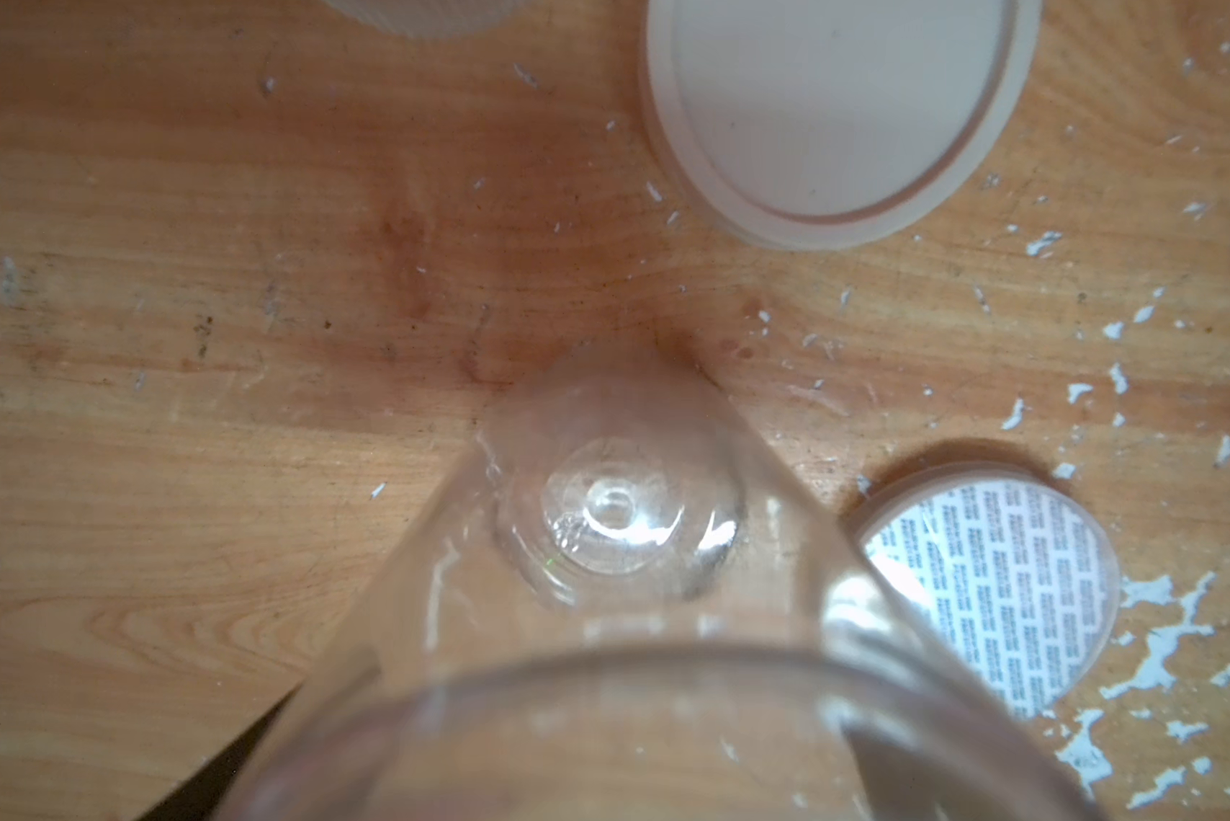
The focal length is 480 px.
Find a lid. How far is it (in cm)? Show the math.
Location: (833, 89)
Edge pixels: (647, 109), (1011, 109)
Size in pixels = 1011 - 647 = 364 px
Physical size ~ 7.7 cm
Depth = focal length * physical size / size in pixels = 480 * 7.7 / 364 = 10.2 cm
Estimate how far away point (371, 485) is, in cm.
14.2
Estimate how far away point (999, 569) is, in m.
0.140
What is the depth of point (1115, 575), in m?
0.143
